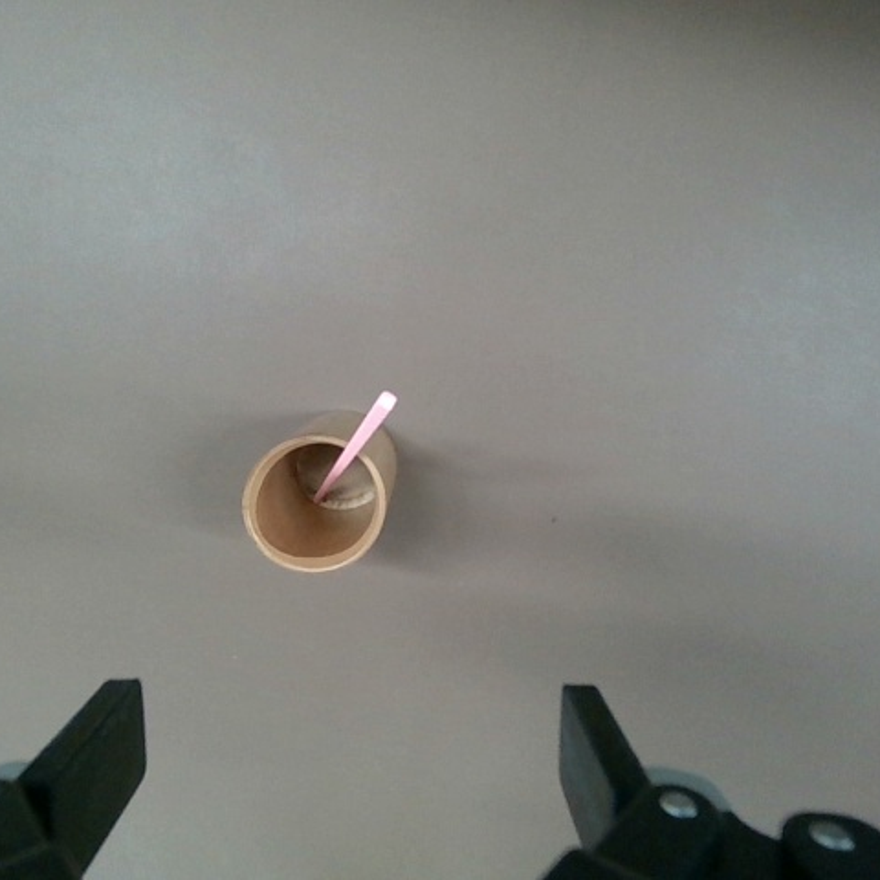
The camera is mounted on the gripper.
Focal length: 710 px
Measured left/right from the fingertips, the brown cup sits 5.1 centimeters to the left.
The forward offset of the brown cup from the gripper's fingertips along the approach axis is 28.6 centimeters.
